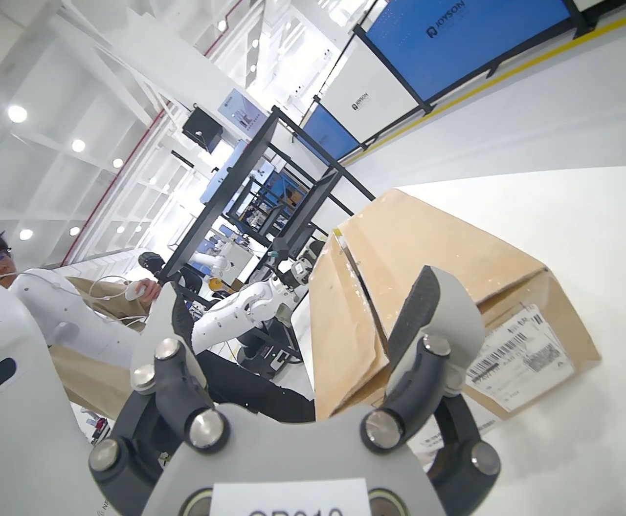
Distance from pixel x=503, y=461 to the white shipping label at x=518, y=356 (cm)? Straight-line distance, the white shipping label at x=518, y=356 to pixel x=503, y=461: 11.8 centimetres.
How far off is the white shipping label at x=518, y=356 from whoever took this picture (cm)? In camera coordinates, the white shipping label at x=518, y=356 has a depth of 20.8 centimetres.
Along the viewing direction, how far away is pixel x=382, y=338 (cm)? Pixel x=382, y=338 lies at roughly 25.3 centimetres from the camera.
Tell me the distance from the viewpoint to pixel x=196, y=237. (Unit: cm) From the look of it, pixel x=196, y=237 is 97.6 centimetres from the camera.
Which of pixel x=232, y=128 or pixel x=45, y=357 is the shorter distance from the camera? Between pixel x=232, y=128 and pixel x=45, y=357, the lens is nearest to pixel x=45, y=357.
